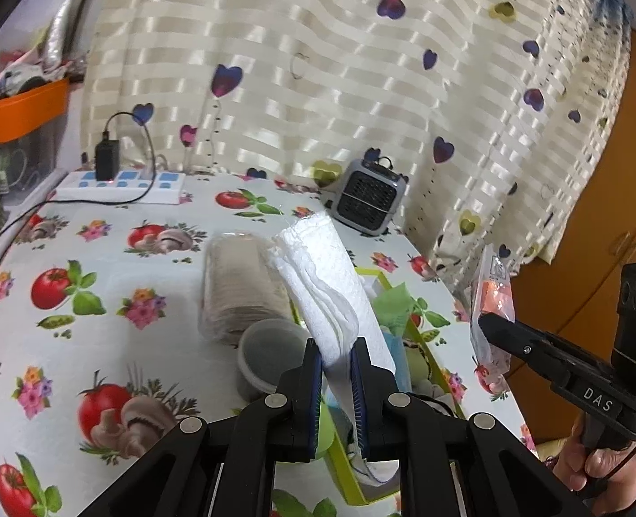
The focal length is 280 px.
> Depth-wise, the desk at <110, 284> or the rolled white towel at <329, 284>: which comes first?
rolled white towel
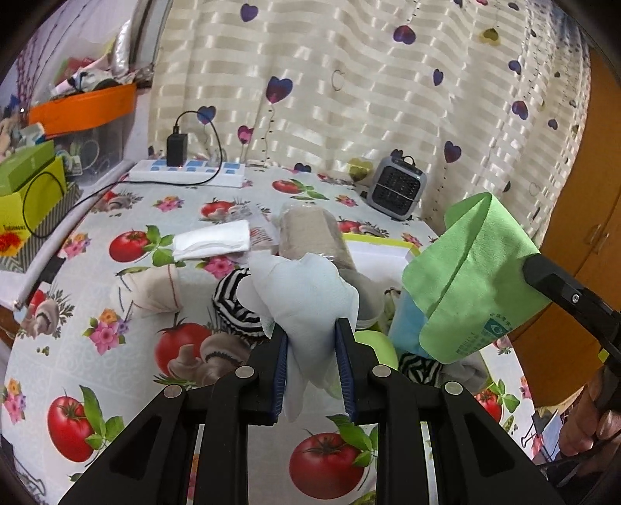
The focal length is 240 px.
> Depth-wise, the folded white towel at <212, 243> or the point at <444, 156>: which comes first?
folded white towel at <212, 243>
